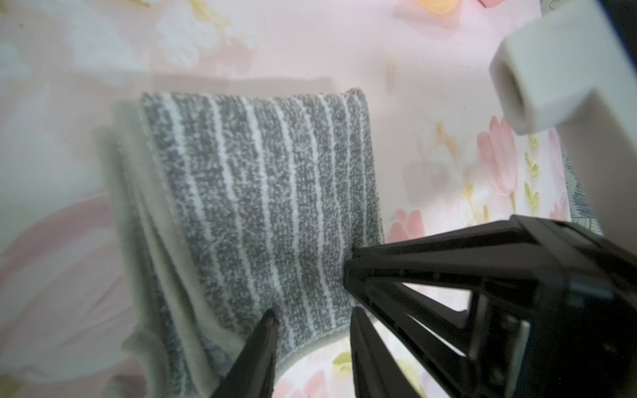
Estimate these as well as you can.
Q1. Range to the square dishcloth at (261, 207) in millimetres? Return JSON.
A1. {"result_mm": 101}

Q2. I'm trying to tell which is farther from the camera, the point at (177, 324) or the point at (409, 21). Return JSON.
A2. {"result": "point at (409, 21)"}

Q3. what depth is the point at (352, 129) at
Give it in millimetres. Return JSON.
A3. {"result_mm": 125}

